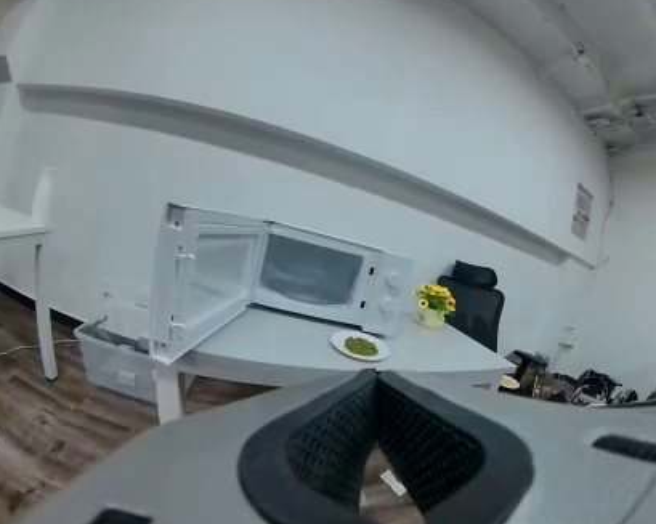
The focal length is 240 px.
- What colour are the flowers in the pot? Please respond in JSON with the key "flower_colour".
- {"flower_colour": "yellow"}
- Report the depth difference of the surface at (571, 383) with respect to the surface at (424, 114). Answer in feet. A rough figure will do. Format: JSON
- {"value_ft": 1}
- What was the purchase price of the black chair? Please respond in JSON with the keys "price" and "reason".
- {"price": null, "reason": "The purchase price cannot be determined from the photo."}
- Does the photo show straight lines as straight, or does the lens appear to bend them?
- The lens appears to bend straight lines, giving the image a curved, wide-angle look.
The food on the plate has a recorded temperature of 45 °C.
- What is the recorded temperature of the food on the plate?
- The recorded temperature of the food on the plate is 45 °C.
